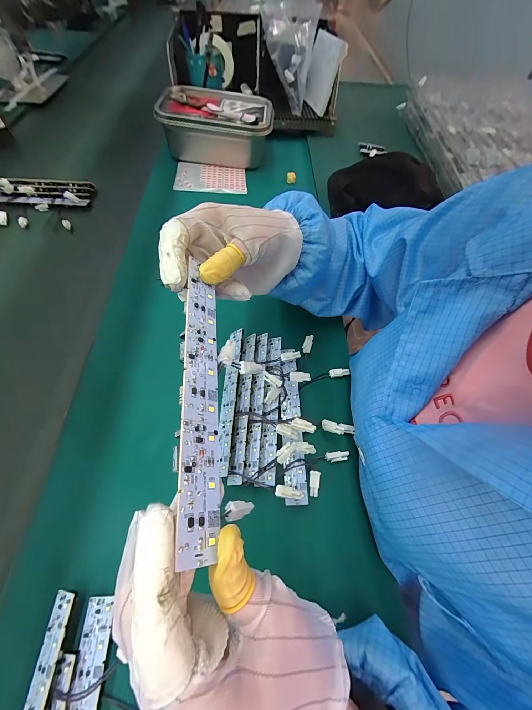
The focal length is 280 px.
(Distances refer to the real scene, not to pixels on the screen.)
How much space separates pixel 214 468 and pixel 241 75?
3.636ft

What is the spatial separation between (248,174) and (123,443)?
2.048 ft

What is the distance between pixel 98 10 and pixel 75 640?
1.862m

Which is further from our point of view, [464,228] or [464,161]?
[464,161]

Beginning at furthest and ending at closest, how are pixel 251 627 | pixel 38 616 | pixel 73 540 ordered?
pixel 73 540, pixel 38 616, pixel 251 627

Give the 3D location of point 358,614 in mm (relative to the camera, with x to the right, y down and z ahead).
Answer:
(92, 258, 277)

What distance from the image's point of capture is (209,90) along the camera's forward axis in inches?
25.02

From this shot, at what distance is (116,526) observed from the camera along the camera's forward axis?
0.291 metres

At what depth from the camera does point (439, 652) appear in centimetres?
22.1

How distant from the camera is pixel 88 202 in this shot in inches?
21.53

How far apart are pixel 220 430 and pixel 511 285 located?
28.6 cm

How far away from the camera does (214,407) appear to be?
164mm

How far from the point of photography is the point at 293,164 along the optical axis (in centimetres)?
75.3

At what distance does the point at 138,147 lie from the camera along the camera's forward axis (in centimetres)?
87.1

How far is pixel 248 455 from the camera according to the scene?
1.037 ft

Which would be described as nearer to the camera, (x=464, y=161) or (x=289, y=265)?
(x=289, y=265)

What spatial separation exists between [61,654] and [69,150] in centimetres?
106.8

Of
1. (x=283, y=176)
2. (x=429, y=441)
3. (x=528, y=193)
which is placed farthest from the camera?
(x=283, y=176)

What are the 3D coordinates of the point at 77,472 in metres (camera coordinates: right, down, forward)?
(-0.208, 0.129, 0.307)

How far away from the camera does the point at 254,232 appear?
22.1 cm

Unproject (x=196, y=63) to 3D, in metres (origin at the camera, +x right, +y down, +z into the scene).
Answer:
(-0.160, -0.673, 0.642)

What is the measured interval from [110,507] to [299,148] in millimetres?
872

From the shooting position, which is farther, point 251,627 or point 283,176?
point 283,176
